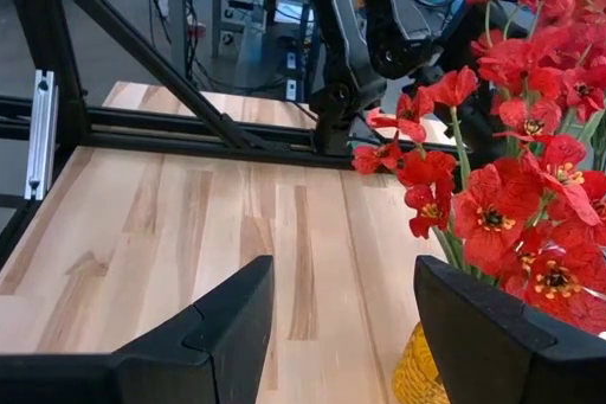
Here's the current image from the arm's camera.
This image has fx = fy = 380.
<question>In a left-right mirrored copy of this photo, which side shows the yellow vase at 418,385, left or right?</question>
<answer>left</answer>
<question>In the camera's view, which way, left or right, should the yellow vase at 418,385 be pushed to move it toward the gripper?</question>
<answer>left</answer>
<question>Scanning upward from the bottom edge of the image, which of the yellow vase at 418,385 or the red-orange flower at 371,155 do you hit last?</question>
<answer>the red-orange flower</answer>
